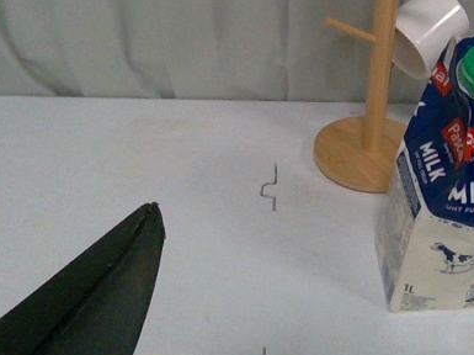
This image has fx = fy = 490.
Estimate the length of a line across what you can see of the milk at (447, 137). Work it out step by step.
Actual size ≈ 27.1 cm
Edge pixels: (428, 310), (462, 13)
Size in pixels = √((462 - 428)² + (310 - 13)²) = 299 px
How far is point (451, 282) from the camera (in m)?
0.351
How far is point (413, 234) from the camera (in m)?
0.329
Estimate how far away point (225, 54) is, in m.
0.582
